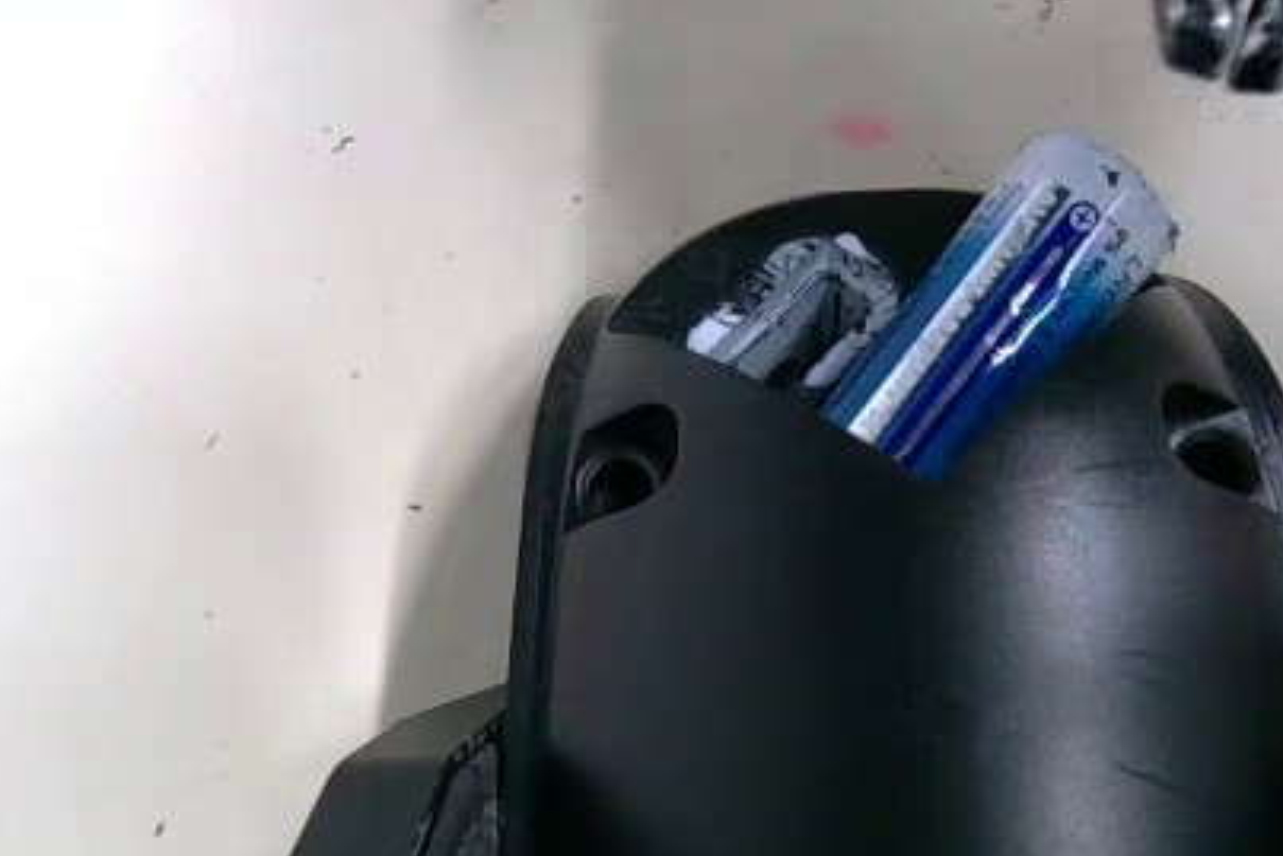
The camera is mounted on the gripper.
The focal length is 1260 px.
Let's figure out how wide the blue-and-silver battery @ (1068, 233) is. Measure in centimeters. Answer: 1.2 centimeters or so.
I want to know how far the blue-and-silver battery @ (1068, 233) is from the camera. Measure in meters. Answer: 0.095 meters.
